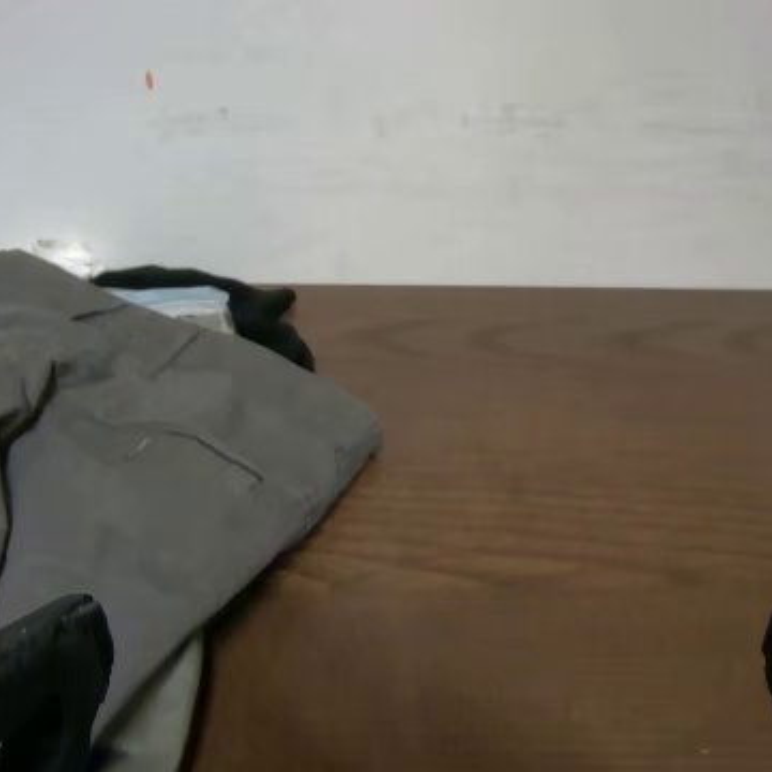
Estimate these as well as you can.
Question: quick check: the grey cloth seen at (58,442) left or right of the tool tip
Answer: left

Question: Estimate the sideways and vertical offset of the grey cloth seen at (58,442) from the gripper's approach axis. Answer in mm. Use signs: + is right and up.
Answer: (-191, -104)

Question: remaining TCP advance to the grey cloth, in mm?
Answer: 225

